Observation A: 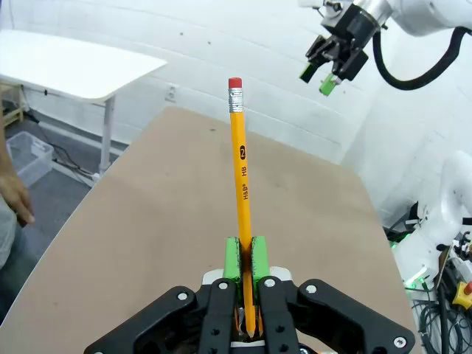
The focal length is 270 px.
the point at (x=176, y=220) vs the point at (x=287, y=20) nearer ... point at (x=176, y=220)
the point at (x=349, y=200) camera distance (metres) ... 0.61
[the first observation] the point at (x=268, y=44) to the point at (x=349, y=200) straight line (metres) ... 1.15
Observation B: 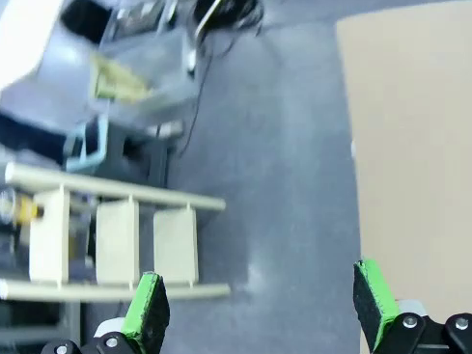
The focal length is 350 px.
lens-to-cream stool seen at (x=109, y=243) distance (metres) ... 1.26
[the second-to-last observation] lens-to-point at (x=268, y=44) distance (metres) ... 1.40
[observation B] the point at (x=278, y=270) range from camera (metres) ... 1.35
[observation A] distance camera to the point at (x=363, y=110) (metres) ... 1.49
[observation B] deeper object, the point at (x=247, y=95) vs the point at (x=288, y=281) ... point at (x=247, y=95)
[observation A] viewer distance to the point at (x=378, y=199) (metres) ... 1.82
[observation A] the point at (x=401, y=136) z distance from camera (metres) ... 1.53
